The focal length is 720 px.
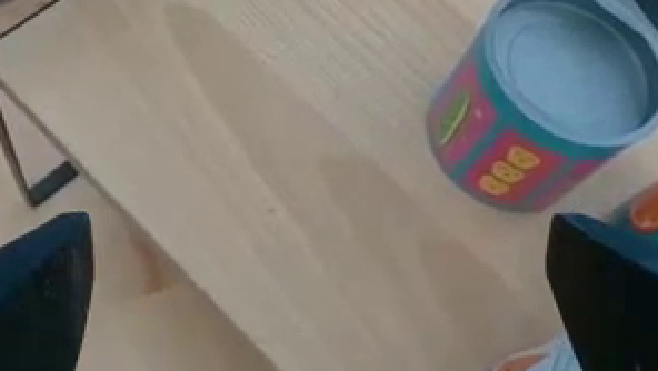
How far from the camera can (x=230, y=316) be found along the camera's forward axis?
0.791 ft

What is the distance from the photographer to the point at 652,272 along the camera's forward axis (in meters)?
0.089

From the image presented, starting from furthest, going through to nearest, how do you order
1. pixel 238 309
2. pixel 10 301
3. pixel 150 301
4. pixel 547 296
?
pixel 150 301 → pixel 547 296 → pixel 238 309 → pixel 10 301

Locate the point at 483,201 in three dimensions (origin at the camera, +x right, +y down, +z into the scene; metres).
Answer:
(0.056, 0.005, 0.277)

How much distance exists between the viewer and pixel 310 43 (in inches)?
11.40

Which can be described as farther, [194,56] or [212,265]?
[194,56]

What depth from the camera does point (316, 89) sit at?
0.282 m

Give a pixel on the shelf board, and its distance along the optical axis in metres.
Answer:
[223,134], 0.266 metres

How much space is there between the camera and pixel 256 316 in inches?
9.56

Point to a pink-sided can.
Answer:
(550, 94)

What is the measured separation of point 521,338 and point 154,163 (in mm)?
142

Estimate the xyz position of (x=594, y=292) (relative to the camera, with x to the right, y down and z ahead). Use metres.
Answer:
(0.035, 0.014, 0.100)

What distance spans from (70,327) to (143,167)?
0.539 ft

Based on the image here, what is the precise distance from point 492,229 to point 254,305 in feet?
0.306

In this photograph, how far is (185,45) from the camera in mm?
277

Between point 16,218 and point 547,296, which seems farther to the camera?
point 16,218

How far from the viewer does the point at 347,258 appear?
0.849 feet

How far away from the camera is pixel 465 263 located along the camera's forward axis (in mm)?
268

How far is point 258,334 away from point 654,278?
0.554ft
